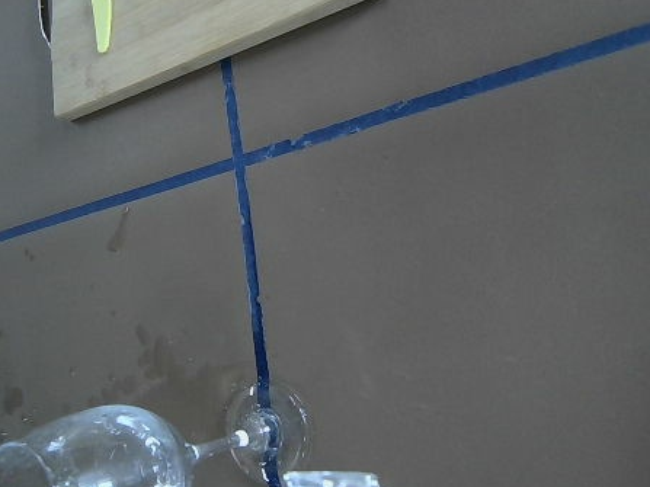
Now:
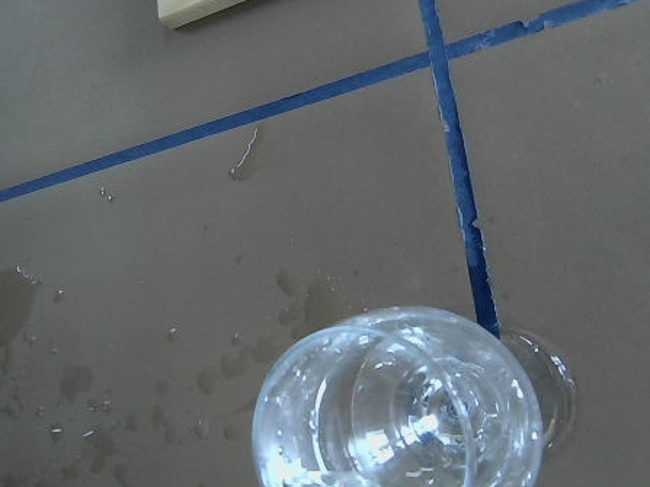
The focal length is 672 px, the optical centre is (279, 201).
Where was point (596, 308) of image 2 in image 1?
[328, 370]
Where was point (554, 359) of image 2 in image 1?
[302, 407]
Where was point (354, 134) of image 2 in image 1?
[185, 220]
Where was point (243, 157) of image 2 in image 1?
[115, 232]
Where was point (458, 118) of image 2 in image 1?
[250, 214]
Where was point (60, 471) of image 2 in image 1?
hidden
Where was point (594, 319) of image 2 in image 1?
[326, 378]
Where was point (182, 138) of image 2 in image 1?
[77, 213]
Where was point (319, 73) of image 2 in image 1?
[163, 168]
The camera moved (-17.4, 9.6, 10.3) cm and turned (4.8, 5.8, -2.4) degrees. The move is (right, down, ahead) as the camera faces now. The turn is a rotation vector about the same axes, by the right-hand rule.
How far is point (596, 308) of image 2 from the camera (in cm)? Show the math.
In image 1: (328, 370)
Lens distortion: small
With the camera's turn undone = (328, 370) rotated by (-4.8, -5.8, 2.4) degrees = (252, 431)
Shift in x = 252 − 596 = -344 px
Pixels from centre = 252 − 279 = -27 px
Depth = (focal length × move right − pixels from centre × move ahead) / shift = (672 × (-17.4) − (-27) × 10.3) / (-344) = (-11692.8 − (-278.1)) / (-344) = -11414.7 / (-344) = 33.2 cm
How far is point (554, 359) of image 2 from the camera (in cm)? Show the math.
In image 1: (302, 407)
Lens distortion: small
With the camera's turn undone = (302, 407) rotated by (-4.8, -5.8, 2.4) degrees = (223, 470)
Shift in x = 223 − 554 = -331 px
Pixels from centre = 223 − 279 = -56 px
Depth = (focal length × move right − pixels from centre × move ahead) / shift = (672 × (-17.4) − (-56) × 10.3) / (-331) = (-11692.8 − (-576.8)) / (-331) = -11116 / (-331) = 33.6 cm
